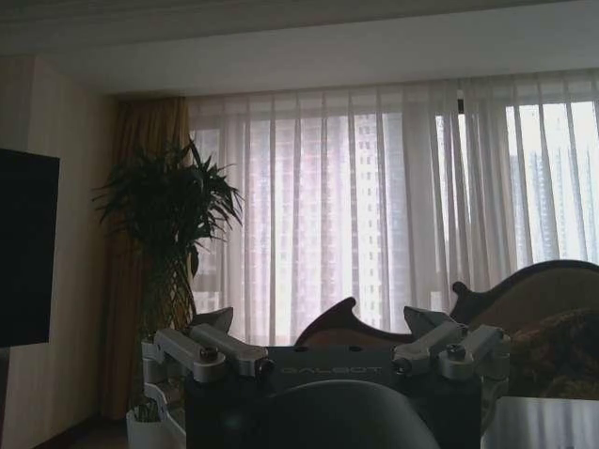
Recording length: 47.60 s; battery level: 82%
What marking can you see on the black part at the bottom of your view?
It has the word GALBOT on it in grey capital letters.

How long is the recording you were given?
47.60 s

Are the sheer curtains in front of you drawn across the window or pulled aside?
drawn across the window

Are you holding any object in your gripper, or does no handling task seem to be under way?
no handling task apparent

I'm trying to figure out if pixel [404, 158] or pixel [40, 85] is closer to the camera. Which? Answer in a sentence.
It looks like pixel [40, 85] is nearer.

